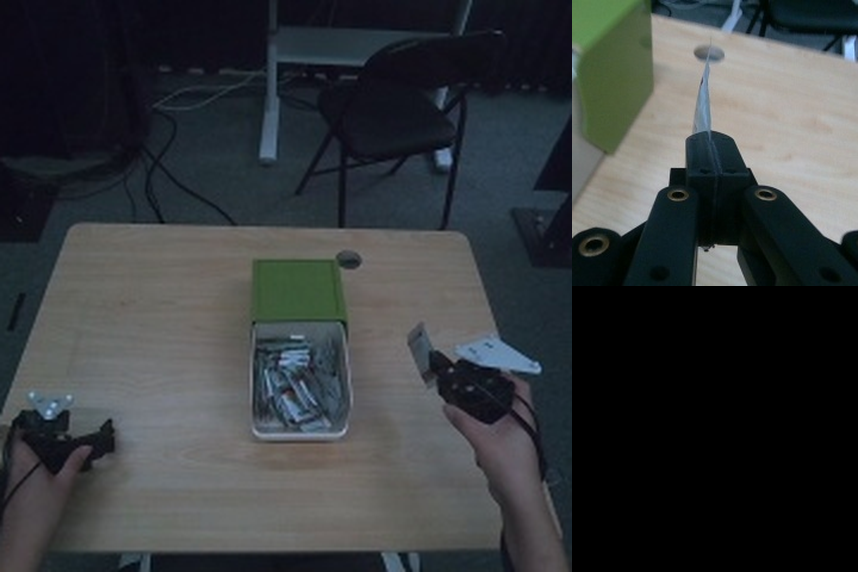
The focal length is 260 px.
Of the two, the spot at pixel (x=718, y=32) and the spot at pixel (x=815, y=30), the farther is the spot at pixel (x=815, y=30).
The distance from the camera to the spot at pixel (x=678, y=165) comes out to 27 cm.
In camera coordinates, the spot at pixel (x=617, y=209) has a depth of 23 cm.
